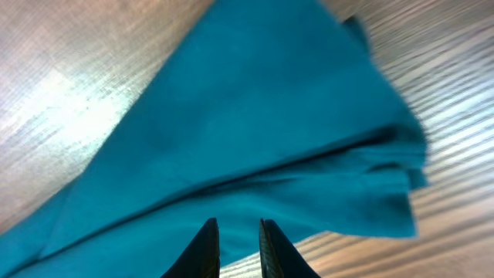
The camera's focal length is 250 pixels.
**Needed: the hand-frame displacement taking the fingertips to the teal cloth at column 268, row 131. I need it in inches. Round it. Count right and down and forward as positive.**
(+1, +0, +4)

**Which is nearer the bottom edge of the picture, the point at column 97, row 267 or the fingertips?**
the point at column 97, row 267

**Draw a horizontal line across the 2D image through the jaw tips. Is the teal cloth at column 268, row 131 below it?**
no

